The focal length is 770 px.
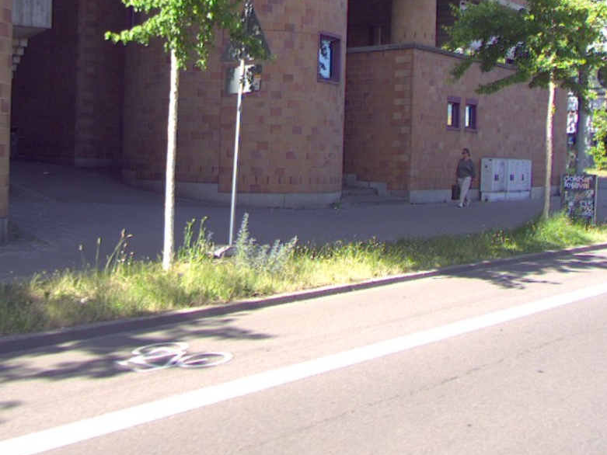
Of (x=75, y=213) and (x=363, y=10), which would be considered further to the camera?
(x=363, y=10)

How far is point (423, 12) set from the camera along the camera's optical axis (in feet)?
78.2

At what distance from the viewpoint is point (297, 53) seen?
61.5ft

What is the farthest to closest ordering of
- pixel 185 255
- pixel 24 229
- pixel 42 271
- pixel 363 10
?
pixel 363 10 → pixel 24 229 → pixel 185 255 → pixel 42 271

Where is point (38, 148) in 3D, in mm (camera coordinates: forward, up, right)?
(26420, 2653, -9426)

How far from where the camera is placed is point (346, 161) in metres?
24.6

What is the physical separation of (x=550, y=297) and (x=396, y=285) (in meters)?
1.65

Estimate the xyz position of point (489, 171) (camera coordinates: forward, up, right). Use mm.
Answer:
(26717, 1818, 5909)

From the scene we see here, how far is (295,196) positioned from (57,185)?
5792mm

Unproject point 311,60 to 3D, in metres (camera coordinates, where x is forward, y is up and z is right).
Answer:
(19.01, 3.94, 0.18)

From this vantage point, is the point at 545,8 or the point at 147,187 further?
the point at 147,187

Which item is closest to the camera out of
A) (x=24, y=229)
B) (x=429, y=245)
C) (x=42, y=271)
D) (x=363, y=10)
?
(x=42, y=271)

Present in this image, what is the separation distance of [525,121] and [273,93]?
13510mm

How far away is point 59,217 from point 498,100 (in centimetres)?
1839

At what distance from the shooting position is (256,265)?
893cm

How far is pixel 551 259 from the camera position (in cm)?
1296

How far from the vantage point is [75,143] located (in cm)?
2320

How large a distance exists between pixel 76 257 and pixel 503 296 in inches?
198

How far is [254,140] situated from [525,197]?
483 inches

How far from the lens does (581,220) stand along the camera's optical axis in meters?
17.1

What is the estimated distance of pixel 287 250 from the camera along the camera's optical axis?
10.3 metres

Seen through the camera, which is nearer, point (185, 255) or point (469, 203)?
point (185, 255)

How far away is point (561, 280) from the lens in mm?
10784
